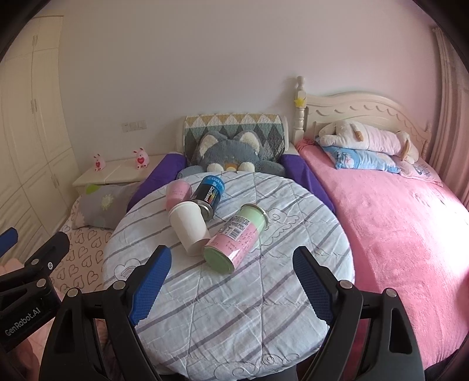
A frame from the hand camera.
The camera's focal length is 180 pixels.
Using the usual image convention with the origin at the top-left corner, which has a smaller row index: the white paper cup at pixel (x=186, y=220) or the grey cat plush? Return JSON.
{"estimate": "the grey cat plush"}
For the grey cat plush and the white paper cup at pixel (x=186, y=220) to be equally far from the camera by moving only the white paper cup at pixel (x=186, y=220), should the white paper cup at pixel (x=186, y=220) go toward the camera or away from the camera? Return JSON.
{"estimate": "away from the camera"}
